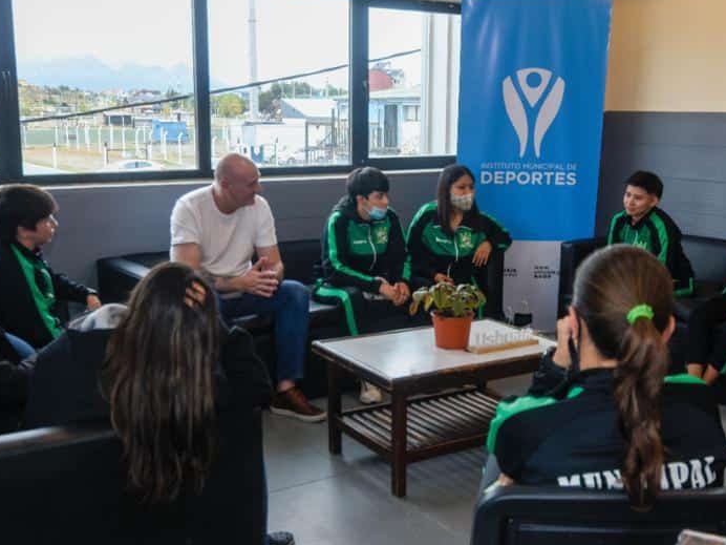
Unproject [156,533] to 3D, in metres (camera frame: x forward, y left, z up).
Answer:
(2.01, 0.49, -0.63)

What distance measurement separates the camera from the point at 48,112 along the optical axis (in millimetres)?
4544

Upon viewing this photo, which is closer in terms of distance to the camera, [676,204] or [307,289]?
[307,289]

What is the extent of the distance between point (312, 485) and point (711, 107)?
366 cm

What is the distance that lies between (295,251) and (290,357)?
1.08 meters

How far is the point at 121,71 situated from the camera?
15.4 feet

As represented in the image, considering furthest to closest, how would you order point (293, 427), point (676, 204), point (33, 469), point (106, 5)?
point (676, 204), point (106, 5), point (293, 427), point (33, 469)

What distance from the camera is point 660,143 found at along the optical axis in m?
5.51

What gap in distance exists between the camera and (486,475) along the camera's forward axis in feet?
5.66

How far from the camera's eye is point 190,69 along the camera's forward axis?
4.90 meters

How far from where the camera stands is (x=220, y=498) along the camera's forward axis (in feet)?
6.86

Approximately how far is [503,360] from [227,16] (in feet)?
9.52

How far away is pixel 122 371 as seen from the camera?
74.0 inches

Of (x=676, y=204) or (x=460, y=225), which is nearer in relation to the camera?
(x=460, y=225)

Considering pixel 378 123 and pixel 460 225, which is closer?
pixel 460 225

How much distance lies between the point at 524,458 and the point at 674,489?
0.85 feet

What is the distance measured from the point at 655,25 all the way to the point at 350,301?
116 inches

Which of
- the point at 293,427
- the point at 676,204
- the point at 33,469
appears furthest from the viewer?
the point at 676,204

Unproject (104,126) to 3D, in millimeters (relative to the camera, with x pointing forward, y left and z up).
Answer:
(4731, 1452, 820)

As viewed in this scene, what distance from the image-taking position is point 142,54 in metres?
4.73

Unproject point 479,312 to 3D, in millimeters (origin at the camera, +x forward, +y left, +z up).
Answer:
(4232, -604, -206)

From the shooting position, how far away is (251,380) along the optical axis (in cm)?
210

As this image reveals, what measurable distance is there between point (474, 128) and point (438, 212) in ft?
2.63
